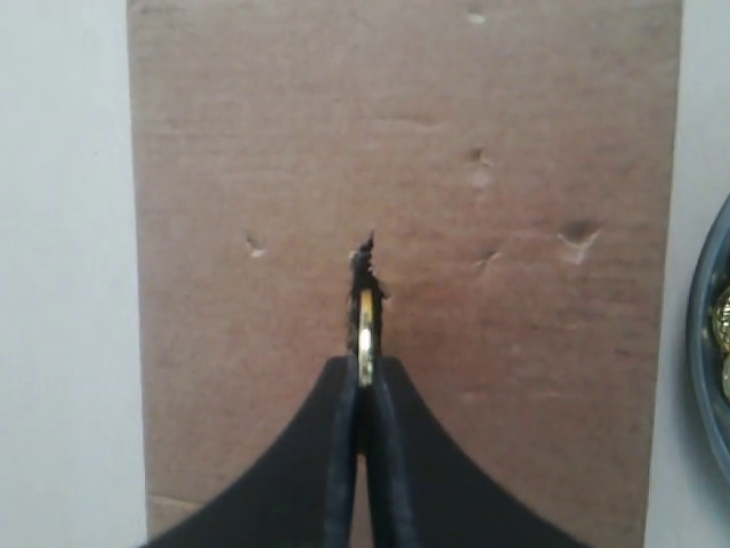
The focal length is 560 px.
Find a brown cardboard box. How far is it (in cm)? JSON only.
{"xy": [493, 131], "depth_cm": 12.6}
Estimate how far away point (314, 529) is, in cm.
6.0
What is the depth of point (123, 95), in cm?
28.1
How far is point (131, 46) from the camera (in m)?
0.15
